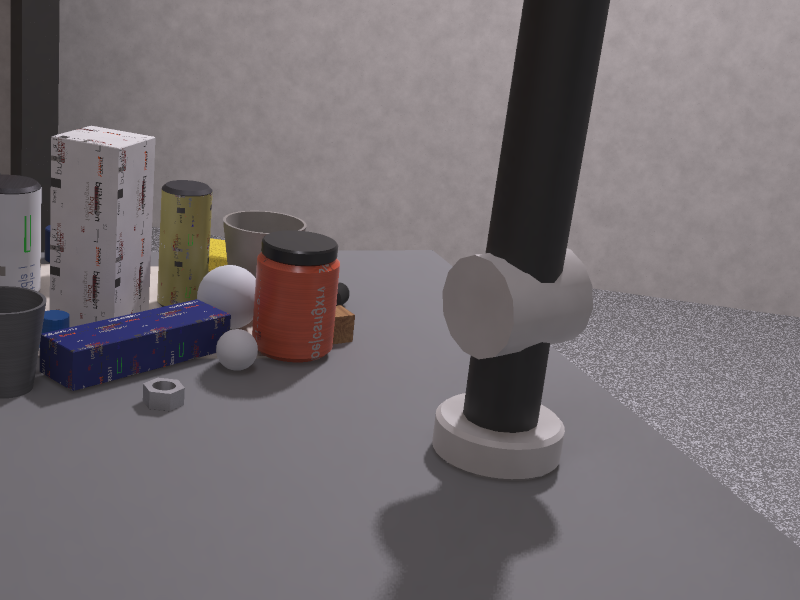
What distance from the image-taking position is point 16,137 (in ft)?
13.269

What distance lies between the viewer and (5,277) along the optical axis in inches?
48.85

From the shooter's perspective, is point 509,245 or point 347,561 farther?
point 509,245

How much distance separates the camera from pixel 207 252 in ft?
4.174

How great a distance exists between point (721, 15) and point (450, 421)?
10.700 feet

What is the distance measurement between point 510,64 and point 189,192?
2.975 m

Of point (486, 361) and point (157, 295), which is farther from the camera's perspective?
point (157, 295)

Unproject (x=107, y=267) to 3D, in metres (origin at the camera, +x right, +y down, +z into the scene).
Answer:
(-0.282, -0.031, 1.148)

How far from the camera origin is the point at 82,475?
3.031 ft

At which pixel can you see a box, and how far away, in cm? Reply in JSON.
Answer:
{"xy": [131, 343], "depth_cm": 109.4}

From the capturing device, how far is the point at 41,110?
3804 mm

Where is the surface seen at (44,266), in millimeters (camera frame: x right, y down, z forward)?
(-409, -39, 1372)

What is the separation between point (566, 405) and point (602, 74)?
3053mm

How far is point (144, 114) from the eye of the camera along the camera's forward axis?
4.292 meters

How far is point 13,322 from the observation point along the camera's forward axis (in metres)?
1.009

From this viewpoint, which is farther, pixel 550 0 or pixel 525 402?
pixel 525 402

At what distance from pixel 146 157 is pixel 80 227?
9.3 centimetres

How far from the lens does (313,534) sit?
2.876ft
